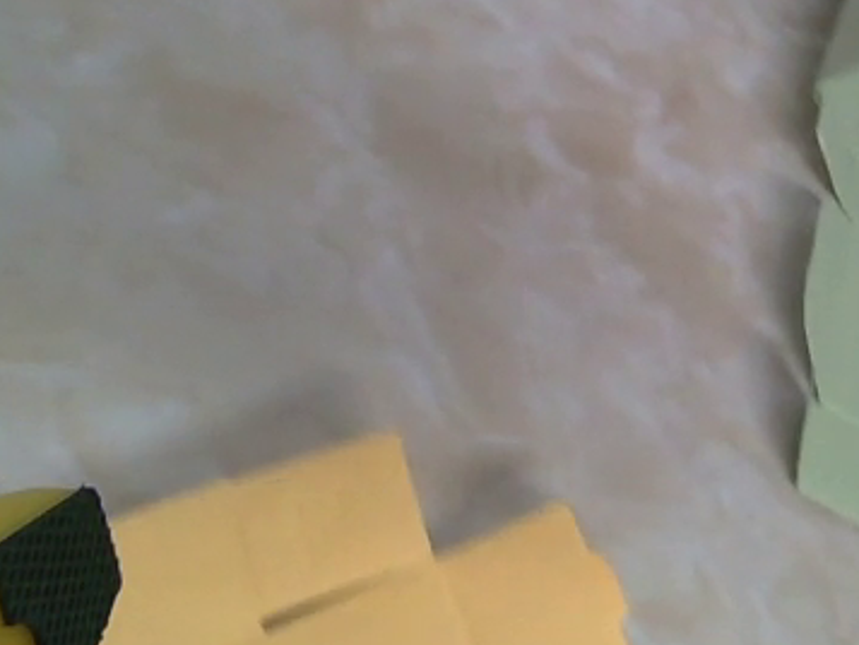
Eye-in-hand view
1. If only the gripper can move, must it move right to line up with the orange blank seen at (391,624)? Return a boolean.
false
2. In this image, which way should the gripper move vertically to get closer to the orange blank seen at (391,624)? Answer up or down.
down
